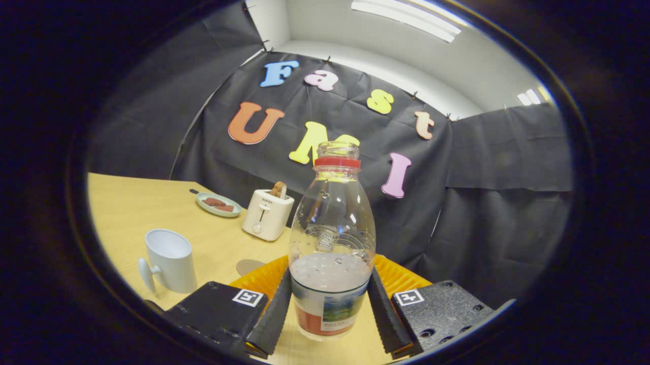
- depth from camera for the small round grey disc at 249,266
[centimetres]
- roughly 29.1 cm
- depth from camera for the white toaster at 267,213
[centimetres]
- roughly 46.2 cm
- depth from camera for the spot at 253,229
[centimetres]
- roughly 45.1 cm
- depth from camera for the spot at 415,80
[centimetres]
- roughly 110.6 cm
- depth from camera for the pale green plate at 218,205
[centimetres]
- roughly 56.3 cm
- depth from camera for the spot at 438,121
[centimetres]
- roughly 108.6 cm
